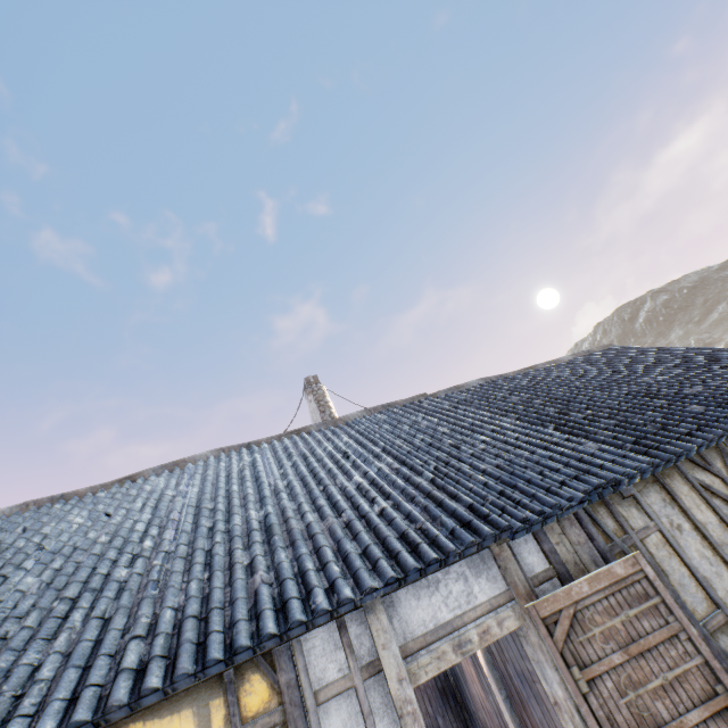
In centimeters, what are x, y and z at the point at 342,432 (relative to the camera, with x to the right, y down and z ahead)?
(-40, 129, 684)

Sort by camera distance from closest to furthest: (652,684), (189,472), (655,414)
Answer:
(652,684) < (655,414) < (189,472)

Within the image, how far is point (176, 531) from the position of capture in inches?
165

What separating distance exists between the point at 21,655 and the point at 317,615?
90.7 inches

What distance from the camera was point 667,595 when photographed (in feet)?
10.6

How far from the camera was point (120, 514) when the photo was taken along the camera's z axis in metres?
4.85

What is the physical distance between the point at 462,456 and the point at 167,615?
342 centimetres

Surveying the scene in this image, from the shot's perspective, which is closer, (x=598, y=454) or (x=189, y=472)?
(x=598, y=454)

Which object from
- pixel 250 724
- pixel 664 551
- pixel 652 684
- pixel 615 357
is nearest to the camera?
pixel 250 724

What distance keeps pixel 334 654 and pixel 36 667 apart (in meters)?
2.16

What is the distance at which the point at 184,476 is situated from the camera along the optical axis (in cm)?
580

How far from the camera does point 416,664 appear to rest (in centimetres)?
301

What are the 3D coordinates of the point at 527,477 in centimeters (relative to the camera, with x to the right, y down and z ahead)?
(174, 121, 388)

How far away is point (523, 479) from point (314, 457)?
3.12m

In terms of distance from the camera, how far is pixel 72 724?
2100 millimetres

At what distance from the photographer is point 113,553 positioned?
154 inches

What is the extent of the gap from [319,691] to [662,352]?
9.47 meters

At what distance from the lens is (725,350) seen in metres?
7.55

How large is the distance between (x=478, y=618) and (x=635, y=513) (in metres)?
2.29

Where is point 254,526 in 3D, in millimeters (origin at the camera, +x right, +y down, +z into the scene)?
(-1172, 1731, 3887)

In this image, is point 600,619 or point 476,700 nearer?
point 600,619

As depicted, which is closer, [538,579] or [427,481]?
[538,579]

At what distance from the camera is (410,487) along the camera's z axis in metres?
4.26
